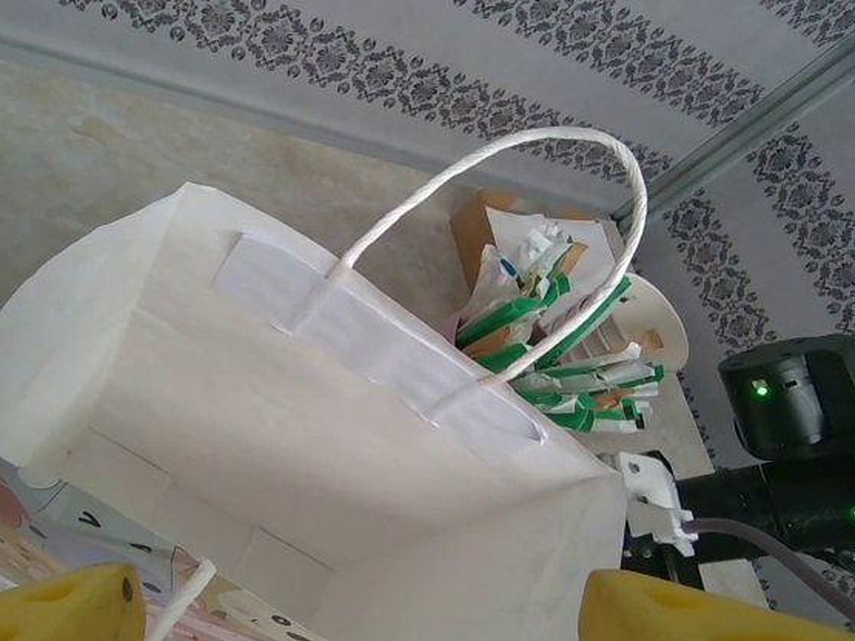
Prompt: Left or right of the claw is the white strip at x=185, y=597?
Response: left

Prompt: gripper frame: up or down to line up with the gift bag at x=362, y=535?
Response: down

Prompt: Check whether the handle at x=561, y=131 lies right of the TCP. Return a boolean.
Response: true

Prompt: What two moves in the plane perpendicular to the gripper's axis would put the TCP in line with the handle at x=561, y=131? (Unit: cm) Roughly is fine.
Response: right: 7 cm, then up: 6 cm

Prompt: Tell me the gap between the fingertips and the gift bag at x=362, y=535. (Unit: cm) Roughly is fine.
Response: 31 cm

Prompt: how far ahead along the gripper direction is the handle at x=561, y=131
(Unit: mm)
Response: 166 mm

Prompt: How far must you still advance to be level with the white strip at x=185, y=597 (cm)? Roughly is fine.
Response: 3 cm

